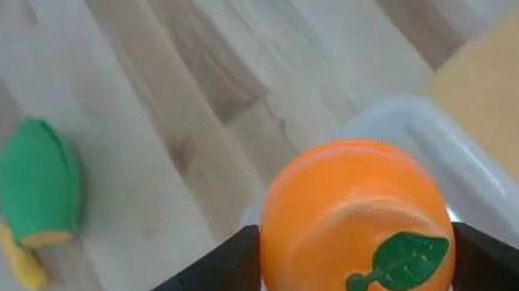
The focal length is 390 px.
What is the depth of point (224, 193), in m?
0.258
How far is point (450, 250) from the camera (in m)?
0.090
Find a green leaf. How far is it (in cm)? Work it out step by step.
Position in the image: (410, 254)
Opposite edges: (378, 246), (417, 285)
Span in pixels = √((417 − 378)² + (285 − 246)²) = 55 px
Actual span ≈ 1.3 cm
Depth = focal length × actual span ÷ span in pixels = 390 × 1.3 ÷ 55 = 9.2 cm
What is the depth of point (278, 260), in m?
0.089
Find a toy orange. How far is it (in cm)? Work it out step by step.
Position in the image: (357, 247)
Opposite edges: (261, 244), (453, 244)
Span in pixels = 453 − 261 = 192 px
Actual span ≈ 4.5 cm
Depth = focal length × actual span ÷ span in pixels = 390 × 4.5 ÷ 192 = 9.1 cm
